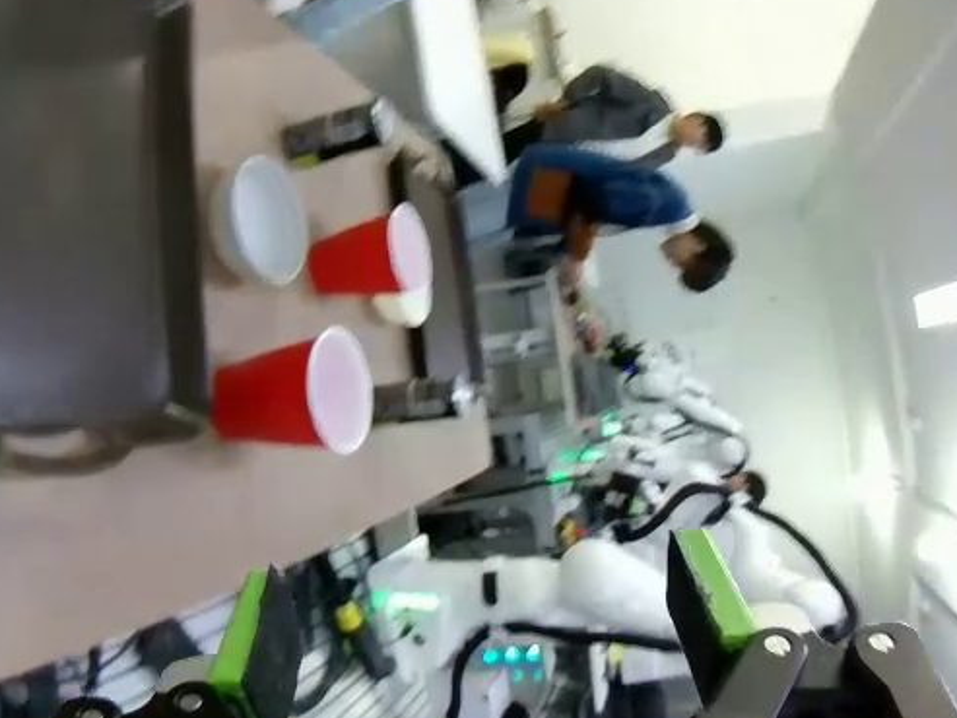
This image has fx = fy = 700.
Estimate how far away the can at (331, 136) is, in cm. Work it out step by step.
Real size ~ 12.8 cm
Edges: (283, 151), (398, 116)
Size in pixels = sqrt((398 - 283)**2 + (151 - 116)**2) = 120 px
Distance from the camera = focal length * real size / size in pixels = 700 * 12.8 / 120 = 74.7 cm
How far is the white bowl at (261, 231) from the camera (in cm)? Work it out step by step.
Real size ~ 11.2 cm
Edges: (259, 156), (259, 278)
Size in pixels = 278 - 156 = 122 px
Distance from the camera = focal length * real size / size in pixels = 700 * 11.2 / 122 = 64.3 cm
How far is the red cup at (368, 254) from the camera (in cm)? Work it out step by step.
Real size ~ 7.5 cm
Edges: (359, 226), (382, 292)
Size in pixels = sqrt((382 - 359)**2 + (292 - 226)**2) = 70 px
Distance from the camera = focal length * real size / size in pixels = 700 * 7.5 / 70 = 75.0 cm
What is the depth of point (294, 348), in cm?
52.1
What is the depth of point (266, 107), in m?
0.701
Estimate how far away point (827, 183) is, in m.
4.338
